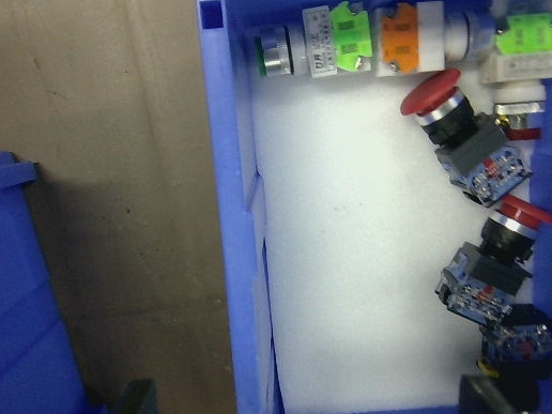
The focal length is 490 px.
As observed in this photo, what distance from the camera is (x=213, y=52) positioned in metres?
0.186

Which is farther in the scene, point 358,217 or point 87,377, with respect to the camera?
point 87,377

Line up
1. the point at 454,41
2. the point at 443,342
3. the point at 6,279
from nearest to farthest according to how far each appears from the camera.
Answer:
the point at 454,41 < the point at 6,279 < the point at 443,342

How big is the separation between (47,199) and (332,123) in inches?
7.88

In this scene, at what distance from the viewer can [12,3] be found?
1.023 feet

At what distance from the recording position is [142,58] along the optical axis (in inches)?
12.59

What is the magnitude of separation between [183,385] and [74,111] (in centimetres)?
21.0

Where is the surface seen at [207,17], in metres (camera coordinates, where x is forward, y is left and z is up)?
(0.182, 0.025, 0.070)

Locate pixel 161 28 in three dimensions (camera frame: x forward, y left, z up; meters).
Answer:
(0.316, 0.073, 0.114)

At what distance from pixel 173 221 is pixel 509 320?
22.3 cm

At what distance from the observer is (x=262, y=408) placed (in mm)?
230

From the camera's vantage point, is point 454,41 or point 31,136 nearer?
point 454,41

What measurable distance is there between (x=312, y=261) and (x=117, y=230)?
0.452 feet

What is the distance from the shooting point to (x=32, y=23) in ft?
1.031

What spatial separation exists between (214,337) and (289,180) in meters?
0.133

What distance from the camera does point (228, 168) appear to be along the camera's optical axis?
7.82 inches

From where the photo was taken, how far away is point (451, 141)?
0.900ft

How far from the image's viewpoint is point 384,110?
0.971 feet

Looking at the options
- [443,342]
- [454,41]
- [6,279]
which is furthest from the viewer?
[443,342]

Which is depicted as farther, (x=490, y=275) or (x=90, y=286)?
(x=90, y=286)

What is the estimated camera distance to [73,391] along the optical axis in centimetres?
34.4

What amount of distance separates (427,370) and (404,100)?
18.1 cm

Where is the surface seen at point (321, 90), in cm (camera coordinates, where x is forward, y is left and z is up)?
(29.3, -2.7, 6.9)
